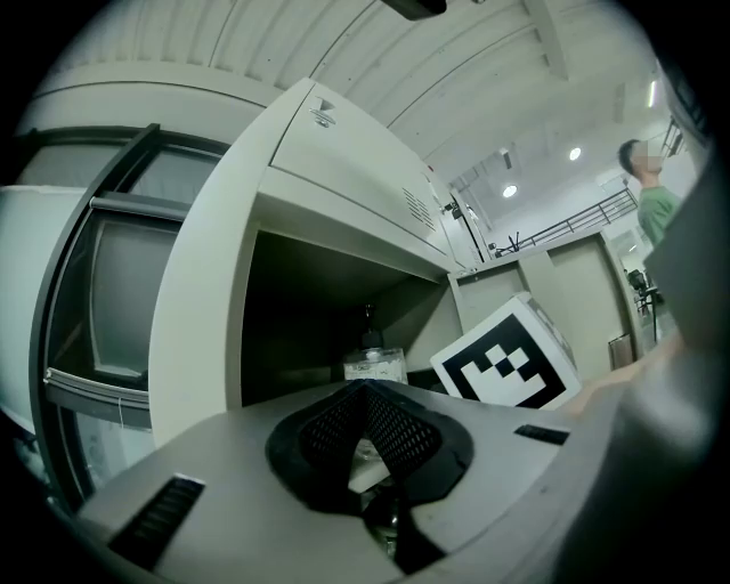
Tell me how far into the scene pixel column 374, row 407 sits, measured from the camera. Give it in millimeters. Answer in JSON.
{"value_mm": 91}
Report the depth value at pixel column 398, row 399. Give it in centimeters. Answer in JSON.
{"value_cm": 7.8}
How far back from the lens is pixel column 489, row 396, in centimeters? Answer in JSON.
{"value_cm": 7.5}
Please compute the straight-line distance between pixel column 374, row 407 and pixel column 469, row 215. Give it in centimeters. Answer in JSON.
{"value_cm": 69.3}
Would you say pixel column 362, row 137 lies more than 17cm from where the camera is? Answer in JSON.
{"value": true}
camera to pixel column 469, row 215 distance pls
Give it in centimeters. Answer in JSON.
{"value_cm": 55.1}
